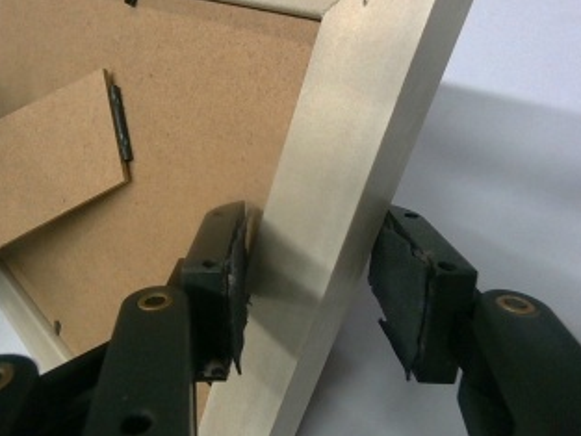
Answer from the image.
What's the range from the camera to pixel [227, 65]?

The camera sees pixel [227, 65] at a depth of 115mm.

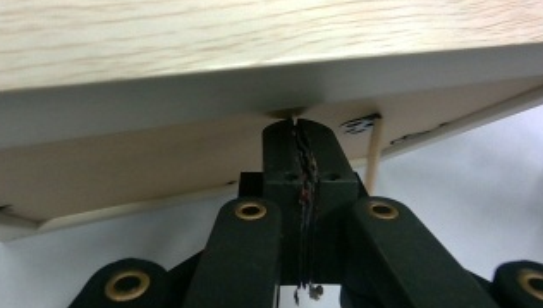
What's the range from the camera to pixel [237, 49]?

The camera sees pixel [237, 49] at a depth of 64mm.

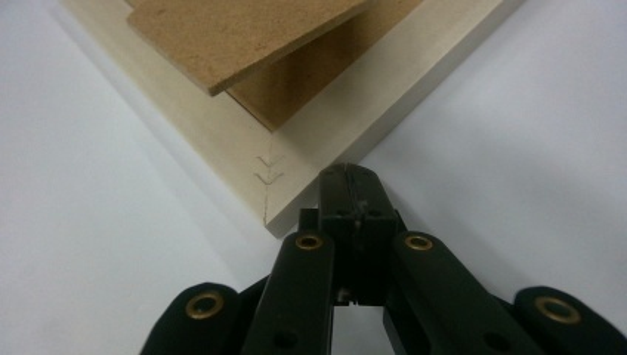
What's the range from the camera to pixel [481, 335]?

The camera sees pixel [481, 335] at a depth of 48mm.

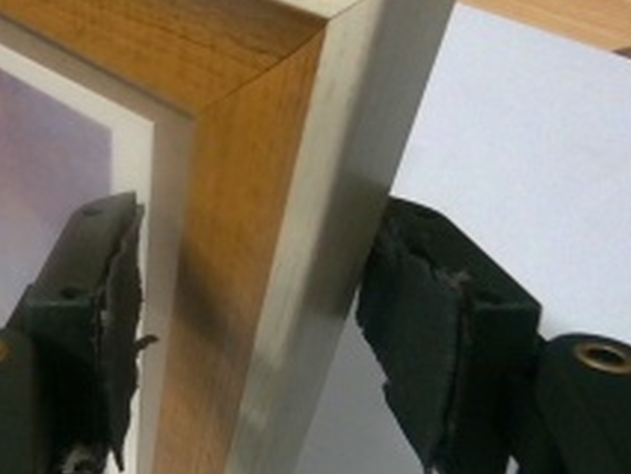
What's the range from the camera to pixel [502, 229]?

The camera sees pixel [502, 229] at a depth of 276mm.

